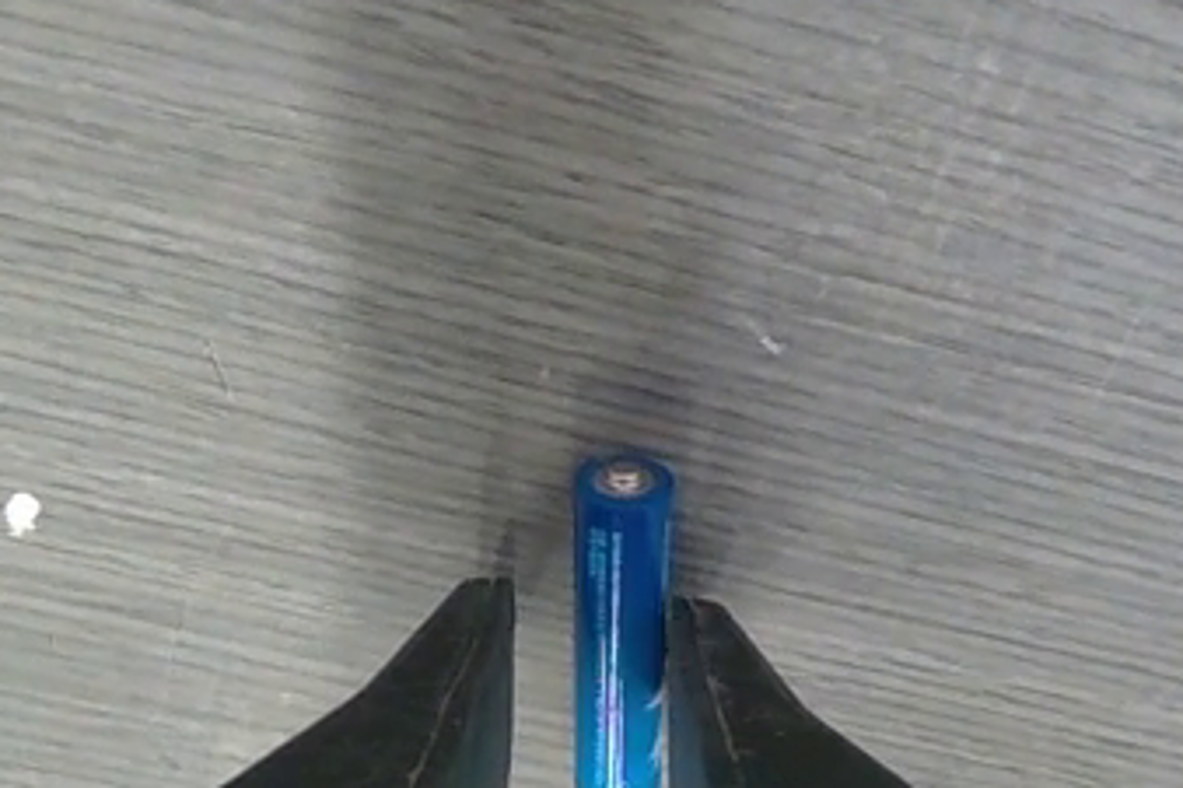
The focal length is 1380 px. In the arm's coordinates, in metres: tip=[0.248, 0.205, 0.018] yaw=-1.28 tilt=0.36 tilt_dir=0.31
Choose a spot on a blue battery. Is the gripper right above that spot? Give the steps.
Blue battery: pixel (624, 495)
Spot straight below the gripper: (584, 616)
Gap right in the image ≈ 0.004 m
Gap up in the image ≈ 0.017 m
Image right, in the arm's axes = (cos(yaw), sin(yaw)) = (cos(-1.28), sin(-1.28)) = (0.287, -0.958)
Image up, in the arm's axes = (-sin(yaw), cos(yaw)) = (0.958, 0.287)
Move = gap right · image right + gap up · image up = 0.004 · (0.287, -0.958) + 0.017 · (0.958, 0.287) = (0.017, 0.001) m
Target = tip + move = (0.248, 0.205) + (0.017, 0.001) = (0.265, 0.206) m
Length of the move = √(0.017² + 0.001²) = 0.017 m
Lined up (within 0.02 m)? 0.017 < 0.02, so yes
